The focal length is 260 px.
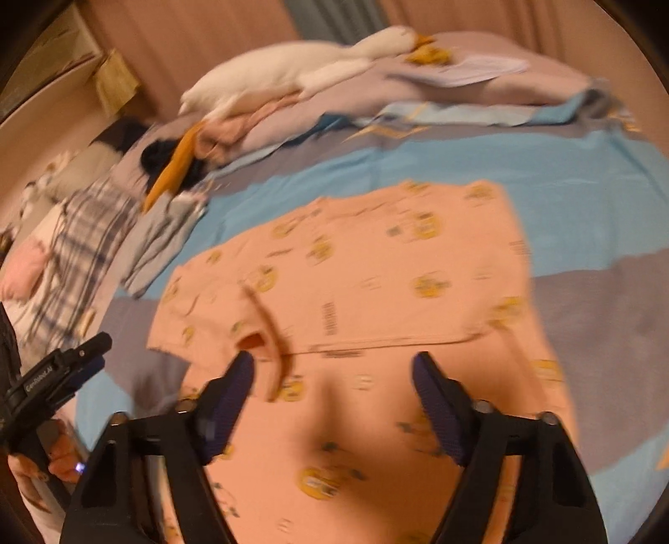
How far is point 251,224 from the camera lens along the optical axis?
1.151 feet

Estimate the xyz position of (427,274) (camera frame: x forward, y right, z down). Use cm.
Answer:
(20.3, 7.7, -1.1)

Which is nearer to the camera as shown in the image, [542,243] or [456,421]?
[456,421]

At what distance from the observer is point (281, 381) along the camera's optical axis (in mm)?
199

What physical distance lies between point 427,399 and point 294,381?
130 mm

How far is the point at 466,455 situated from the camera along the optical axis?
56 mm

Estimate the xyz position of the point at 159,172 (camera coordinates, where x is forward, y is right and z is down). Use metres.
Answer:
(0.575, -0.508, -0.339)

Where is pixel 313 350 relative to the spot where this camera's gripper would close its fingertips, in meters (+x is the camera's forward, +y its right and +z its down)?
(0.075, -0.017, 0.014)

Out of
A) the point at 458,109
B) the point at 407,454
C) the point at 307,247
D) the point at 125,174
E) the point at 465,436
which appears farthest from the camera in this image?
the point at 125,174

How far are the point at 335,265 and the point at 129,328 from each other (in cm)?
39.4

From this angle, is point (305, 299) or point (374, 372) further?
point (305, 299)

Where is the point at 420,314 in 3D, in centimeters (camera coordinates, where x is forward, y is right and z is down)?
(18.7, 6.6, 2.0)

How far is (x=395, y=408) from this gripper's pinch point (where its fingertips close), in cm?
6.6

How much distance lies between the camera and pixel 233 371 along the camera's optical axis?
91 mm

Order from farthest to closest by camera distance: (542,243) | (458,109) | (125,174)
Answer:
(125,174)
(458,109)
(542,243)

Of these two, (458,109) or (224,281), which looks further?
(458,109)

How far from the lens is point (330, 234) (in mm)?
277

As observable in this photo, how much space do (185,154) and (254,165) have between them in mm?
222

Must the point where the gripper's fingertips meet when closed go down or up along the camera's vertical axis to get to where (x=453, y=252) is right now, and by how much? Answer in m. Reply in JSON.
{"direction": "up", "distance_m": 0.067}

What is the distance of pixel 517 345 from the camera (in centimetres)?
14.3

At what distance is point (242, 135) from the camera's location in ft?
1.722

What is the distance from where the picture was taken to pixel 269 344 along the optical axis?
8.41 inches

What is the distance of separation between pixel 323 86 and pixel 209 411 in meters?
0.671

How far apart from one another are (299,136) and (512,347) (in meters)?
0.513

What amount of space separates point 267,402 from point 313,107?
0.539m

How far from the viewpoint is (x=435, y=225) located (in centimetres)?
22.2

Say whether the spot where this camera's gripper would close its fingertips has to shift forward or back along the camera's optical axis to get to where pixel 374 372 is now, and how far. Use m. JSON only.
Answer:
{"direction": "forward", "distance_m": 0.047}
